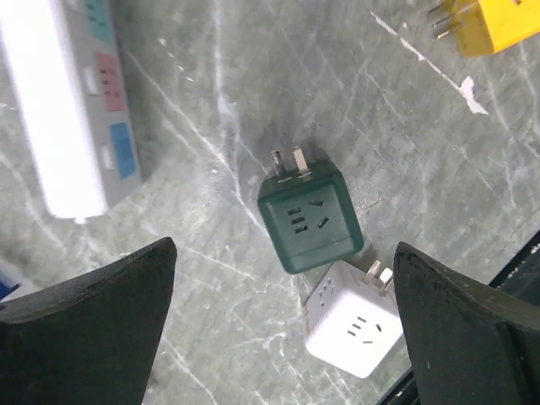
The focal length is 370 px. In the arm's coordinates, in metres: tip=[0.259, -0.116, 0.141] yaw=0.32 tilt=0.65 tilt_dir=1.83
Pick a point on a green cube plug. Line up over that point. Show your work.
Green cube plug: pixel (306, 208)
Where the gripper would land: (284, 202)
Gap right in the image ≈ 0.014 m
Gap up in the image ≈ -0.003 m
Image right, in the arm's axes = (cos(yaw), sin(yaw)) = (cos(0.32), sin(0.32)) = (0.949, 0.315)
Image up, in the arm's axes = (-sin(yaw), cos(yaw)) = (-0.315, 0.949)
Move = gap right * image right + gap up * image up = 0.014 * (0.949, 0.315) + (-0.003) * (-0.315, 0.949) = (0.014, 0.002) m
New position = tip + move = (0.259, -0.116) + (0.014, 0.002) = (0.273, -0.114) m
Length of the move = sqrt(0.014^2 + 0.002^2) = 0.014 m
Already lined up (within 0.02 m)? 0.014 < 0.02, so yes
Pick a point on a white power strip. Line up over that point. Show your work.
White power strip: pixel (55, 31)
Where the gripper would land: (284, 202)
Gap right in the image ≈ -0.112 m
Gap up in the image ≈ 0.092 m
Image right, in the arm's axes = (cos(yaw), sin(yaw)) = (cos(0.32), sin(0.32)) = (0.949, 0.315)
Image up, in the arm's axes = (-sin(yaw), cos(yaw)) = (-0.315, 0.949)
Move = gap right * image right + gap up * image up = -0.112 * (0.949, 0.315) + 0.092 * (-0.315, 0.949) = (-0.135, 0.052) m
New position = tip + move = (0.259, -0.116) + (-0.135, 0.052) = (0.124, -0.064) m
Length of the move = sqrt((-0.135)^2 + 0.052^2) = 0.145 m
Already lined up (within 0.02 m)? 0.145 >= 0.02, so no
